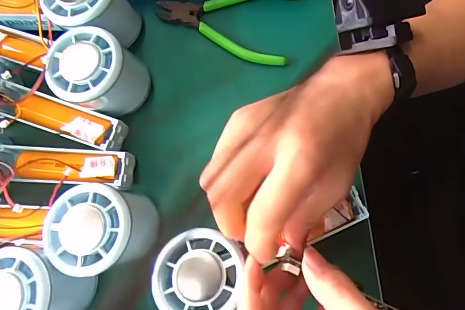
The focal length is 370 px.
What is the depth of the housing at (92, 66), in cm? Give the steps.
Opposite edges: (45, 77), (150, 77)
Actual span: about 8.5 cm
Span in the image = 150 - 45 = 105 px
Distance = focal length * actual span / span in the image = 370 * 8.5 / 105 = 30.0 cm
